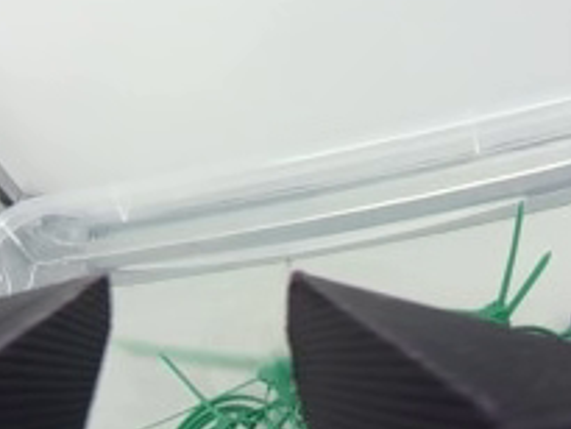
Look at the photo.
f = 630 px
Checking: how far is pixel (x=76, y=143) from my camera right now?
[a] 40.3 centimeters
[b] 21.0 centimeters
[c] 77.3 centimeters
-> [a]
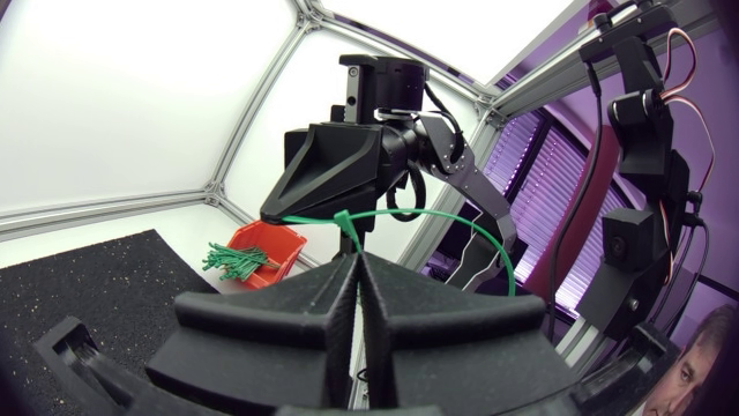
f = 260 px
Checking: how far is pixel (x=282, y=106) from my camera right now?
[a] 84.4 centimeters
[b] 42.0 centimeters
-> [a]
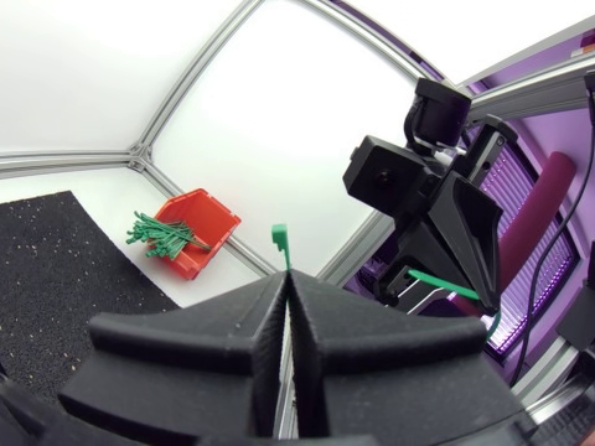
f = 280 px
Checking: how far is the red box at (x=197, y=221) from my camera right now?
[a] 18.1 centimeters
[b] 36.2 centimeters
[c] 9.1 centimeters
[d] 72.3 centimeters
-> [d]
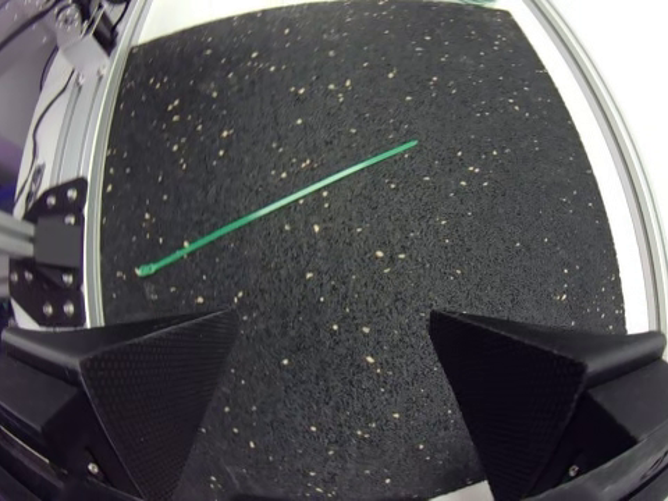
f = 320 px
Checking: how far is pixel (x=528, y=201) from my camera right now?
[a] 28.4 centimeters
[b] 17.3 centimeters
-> [a]
